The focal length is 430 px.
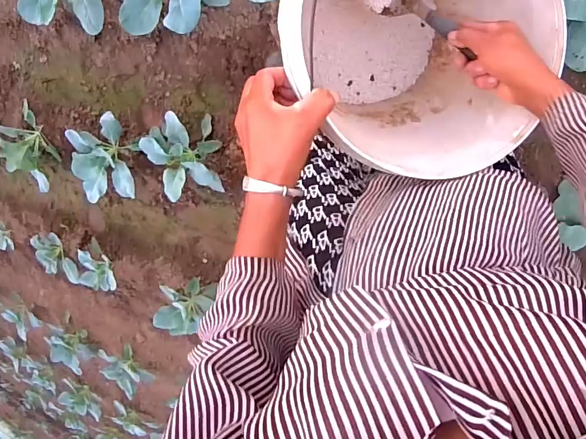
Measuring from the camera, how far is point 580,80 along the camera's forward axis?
921mm

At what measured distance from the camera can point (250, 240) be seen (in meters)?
0.378

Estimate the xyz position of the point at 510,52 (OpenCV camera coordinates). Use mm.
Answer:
(218, -163, 370)

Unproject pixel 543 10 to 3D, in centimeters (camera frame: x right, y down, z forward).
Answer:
(28.2, -22.9, 38.6)

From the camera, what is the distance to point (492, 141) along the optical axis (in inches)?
17.61

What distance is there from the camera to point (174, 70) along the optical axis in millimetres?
1316

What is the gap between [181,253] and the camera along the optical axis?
1.652 m

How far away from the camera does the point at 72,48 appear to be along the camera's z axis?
54.05 inches

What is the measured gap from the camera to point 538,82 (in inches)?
14.06

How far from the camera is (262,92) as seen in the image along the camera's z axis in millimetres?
375

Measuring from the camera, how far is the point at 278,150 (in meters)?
0.362

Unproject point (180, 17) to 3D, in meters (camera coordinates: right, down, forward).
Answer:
(-0.301, -0.504, 0.997)
